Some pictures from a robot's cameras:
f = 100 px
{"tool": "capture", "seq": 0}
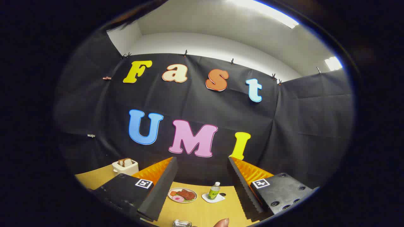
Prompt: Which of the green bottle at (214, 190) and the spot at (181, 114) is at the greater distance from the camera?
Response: spot at (181, 114)

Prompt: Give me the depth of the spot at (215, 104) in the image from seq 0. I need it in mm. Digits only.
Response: 774

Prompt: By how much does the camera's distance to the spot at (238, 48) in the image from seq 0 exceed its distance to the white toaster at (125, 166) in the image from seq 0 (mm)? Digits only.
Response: 913

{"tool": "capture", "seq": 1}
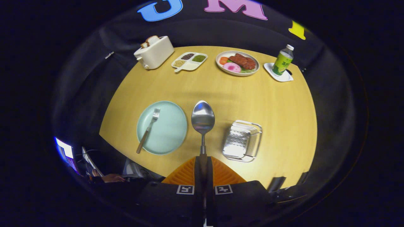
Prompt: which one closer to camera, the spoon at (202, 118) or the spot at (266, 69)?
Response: spoon at (202, 118)

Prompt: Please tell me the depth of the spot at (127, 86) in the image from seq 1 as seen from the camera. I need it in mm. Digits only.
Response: 477

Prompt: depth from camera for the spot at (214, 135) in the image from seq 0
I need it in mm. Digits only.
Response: 751

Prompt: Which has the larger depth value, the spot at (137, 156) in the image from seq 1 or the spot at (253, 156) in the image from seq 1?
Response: spot at (137, 156) in the image from seq 1

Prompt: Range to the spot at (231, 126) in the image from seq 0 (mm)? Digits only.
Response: 770

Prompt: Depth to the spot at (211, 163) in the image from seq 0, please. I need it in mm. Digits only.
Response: 732

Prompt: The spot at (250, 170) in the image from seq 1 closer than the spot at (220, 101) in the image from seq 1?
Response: Yes

